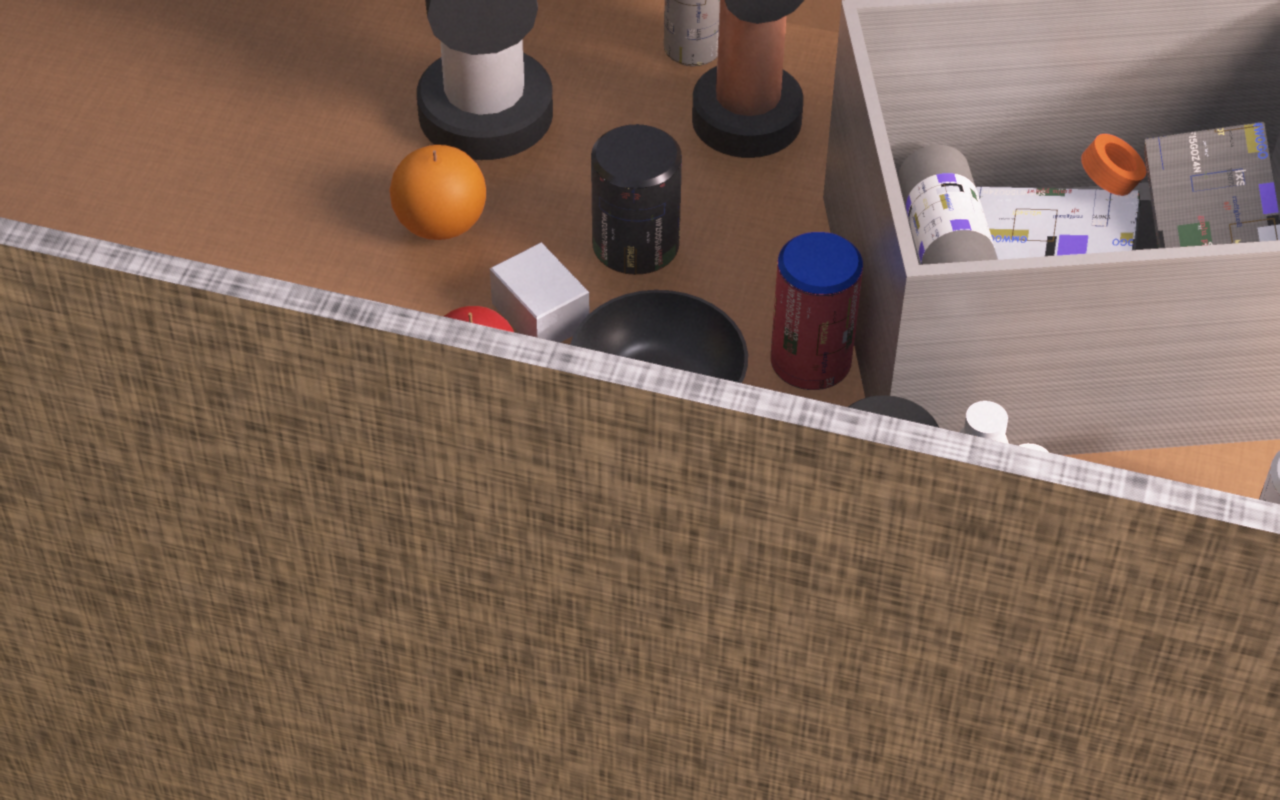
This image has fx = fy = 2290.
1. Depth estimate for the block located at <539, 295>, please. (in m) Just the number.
1.84
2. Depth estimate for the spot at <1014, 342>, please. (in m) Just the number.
1.69
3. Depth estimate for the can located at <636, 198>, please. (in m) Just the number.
1.84
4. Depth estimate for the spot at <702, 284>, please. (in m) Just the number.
1.91
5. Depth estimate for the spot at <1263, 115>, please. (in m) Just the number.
1.94
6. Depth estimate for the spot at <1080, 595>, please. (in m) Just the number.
1.32
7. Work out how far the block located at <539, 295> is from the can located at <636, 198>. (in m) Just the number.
0.11
